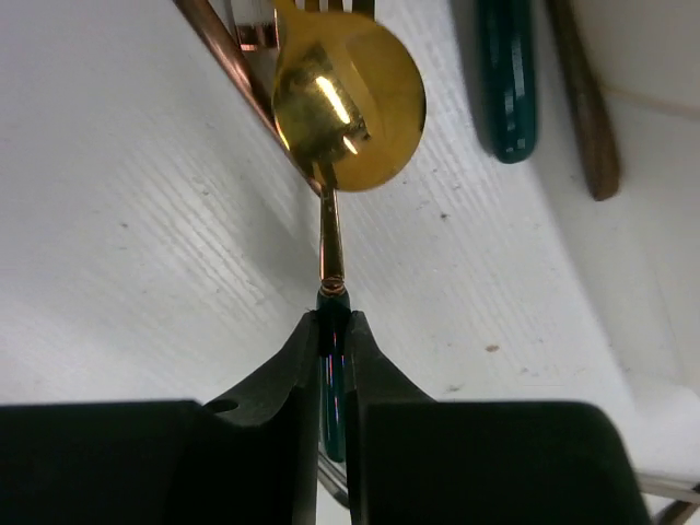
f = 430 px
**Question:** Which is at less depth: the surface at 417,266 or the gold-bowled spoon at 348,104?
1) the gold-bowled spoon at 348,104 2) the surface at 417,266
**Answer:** 1)

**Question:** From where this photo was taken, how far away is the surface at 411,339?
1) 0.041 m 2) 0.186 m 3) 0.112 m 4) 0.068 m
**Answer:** 2)

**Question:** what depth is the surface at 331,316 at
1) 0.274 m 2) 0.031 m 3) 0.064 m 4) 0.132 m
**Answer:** 4)

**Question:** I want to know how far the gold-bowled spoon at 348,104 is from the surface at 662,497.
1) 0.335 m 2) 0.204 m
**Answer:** 1)

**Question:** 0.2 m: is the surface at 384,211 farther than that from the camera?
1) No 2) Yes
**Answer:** 1)

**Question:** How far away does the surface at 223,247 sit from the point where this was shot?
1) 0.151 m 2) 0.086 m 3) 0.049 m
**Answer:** 1)

